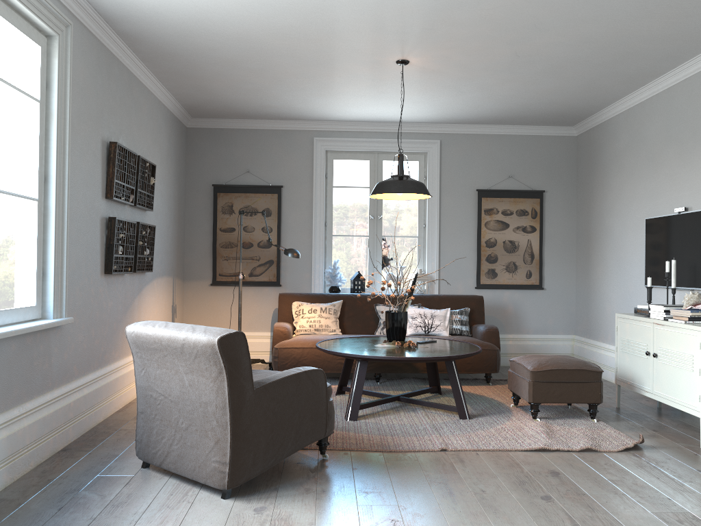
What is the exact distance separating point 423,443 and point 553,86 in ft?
11.3

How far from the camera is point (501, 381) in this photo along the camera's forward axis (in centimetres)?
590

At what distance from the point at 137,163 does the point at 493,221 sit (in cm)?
392

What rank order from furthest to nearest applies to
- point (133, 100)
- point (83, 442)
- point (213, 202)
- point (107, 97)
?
point (213, 202) > point (133, 100) > point (107, 97) > point (83, 442)

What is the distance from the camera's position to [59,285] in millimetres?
3591

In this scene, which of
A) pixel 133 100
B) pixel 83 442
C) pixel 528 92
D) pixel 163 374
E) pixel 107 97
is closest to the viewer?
pixel 163 374

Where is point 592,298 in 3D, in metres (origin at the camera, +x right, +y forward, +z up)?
(2.61, 6.55, -0.43)

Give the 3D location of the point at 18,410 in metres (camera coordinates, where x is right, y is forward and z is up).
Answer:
(-1.72, 3.15, -0.79)

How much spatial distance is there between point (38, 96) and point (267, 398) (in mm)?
2149

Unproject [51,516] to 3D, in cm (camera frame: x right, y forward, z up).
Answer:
(-130, 265, -112)

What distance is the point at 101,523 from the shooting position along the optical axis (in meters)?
2.57

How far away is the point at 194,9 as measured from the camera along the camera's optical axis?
3896 millimetres

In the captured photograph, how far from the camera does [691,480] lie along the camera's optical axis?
320 centimetres

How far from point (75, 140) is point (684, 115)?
4.58 metres

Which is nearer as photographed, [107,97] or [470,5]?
[470,5]

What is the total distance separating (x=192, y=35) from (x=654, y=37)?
3257 mm

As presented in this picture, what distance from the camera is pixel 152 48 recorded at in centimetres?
461

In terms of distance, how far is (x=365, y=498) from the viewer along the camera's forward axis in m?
2.90

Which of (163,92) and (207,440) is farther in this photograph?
(163,92)

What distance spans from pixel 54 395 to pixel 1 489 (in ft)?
2.27

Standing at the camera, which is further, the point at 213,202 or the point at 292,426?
the point at 213,202

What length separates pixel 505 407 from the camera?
4.80m

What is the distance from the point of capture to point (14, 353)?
3120 millimetres
